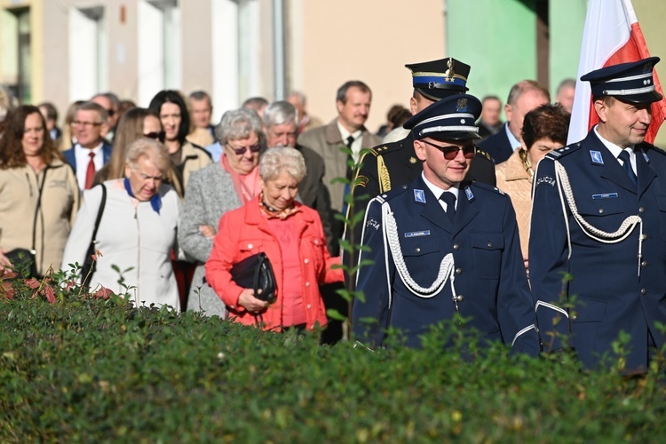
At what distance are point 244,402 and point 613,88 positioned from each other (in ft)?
11.5

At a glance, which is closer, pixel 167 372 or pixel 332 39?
pixel 167 372

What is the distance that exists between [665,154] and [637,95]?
23.8 inches

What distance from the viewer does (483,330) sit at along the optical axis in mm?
9673

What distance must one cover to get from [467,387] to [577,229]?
2855 millimetres

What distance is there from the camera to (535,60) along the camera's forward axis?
28.5 m

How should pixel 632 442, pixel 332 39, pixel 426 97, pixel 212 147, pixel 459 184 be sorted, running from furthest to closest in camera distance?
pixel 332 39 > pixel 212 147 > pixel 426 97 > pixel 459 184 > pixel 632 442

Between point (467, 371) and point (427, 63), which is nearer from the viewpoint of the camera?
point (467, 371)

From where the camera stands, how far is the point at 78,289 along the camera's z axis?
11.6 metres

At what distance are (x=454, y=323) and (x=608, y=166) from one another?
2415 millimetres

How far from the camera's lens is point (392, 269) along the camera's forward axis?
32.3 ft

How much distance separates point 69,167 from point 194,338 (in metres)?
9.61

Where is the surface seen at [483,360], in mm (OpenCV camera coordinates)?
(495, 457, 7616)

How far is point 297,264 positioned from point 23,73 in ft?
103

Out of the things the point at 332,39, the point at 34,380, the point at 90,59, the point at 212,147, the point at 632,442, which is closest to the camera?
the point at 632,442

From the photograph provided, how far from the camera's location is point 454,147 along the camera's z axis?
9714mm

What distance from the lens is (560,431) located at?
247 inches

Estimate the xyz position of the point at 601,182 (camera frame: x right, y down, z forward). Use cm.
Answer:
(116, -17, 1000)

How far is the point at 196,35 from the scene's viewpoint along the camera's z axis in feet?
121

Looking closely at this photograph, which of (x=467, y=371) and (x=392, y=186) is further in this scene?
(x=392, y=186)

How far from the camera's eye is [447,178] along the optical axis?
9.71 meters

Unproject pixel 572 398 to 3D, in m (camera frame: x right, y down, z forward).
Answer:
(0.71, 0.52, 6.89)

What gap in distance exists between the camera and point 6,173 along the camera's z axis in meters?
17.6
